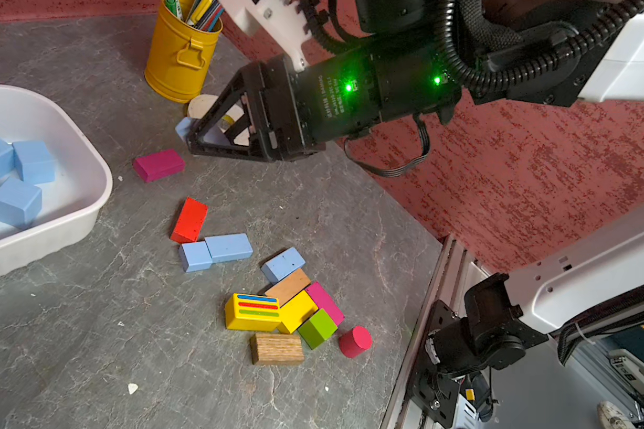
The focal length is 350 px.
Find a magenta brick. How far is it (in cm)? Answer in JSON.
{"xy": [158, 164], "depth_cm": 46.1}
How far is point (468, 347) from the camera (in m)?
0.46
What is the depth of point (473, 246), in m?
0.75
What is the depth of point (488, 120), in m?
0.63
